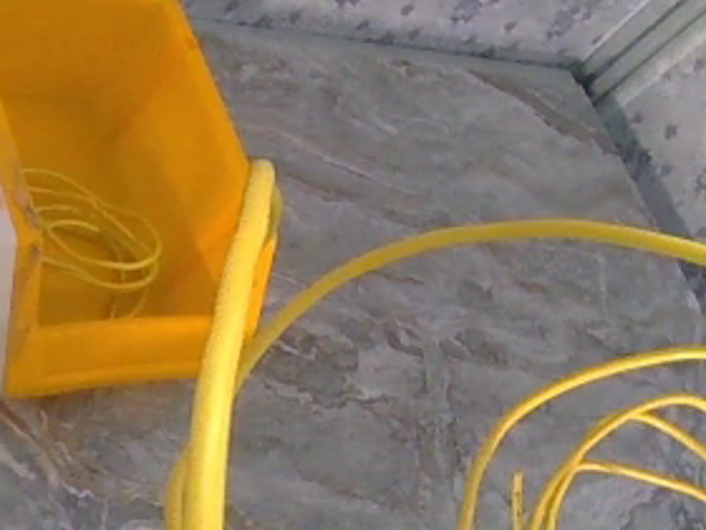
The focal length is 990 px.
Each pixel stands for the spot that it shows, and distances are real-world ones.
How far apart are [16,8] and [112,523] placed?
0.227 metres

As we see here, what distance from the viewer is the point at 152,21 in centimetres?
47.1

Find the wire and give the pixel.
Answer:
[220, 425]

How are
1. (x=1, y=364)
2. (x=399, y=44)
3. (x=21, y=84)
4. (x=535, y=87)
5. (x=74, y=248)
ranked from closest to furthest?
(x=1, y=364) → (x=74, y=248) → (x=21, y=84) → (x=399, y=44) → (x=535, y=87)

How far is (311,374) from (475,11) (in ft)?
1.224

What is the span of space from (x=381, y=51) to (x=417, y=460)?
31.4 cm

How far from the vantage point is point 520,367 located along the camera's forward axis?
0.623 metres

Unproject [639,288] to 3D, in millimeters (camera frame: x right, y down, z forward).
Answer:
(203, 20, 757)

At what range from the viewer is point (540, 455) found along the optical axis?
0.590 metres

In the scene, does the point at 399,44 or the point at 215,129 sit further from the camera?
the point at 399,44

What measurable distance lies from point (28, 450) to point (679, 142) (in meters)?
0.672

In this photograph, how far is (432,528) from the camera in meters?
0.506

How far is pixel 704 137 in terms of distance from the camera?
884mm

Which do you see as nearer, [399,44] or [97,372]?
[97,372]

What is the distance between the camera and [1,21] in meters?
0.432

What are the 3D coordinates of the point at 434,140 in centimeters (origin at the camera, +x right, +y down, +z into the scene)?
(5.2, -8.2, 70.0)

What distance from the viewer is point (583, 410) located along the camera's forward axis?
25.15 inches

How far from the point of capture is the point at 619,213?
0.799 m
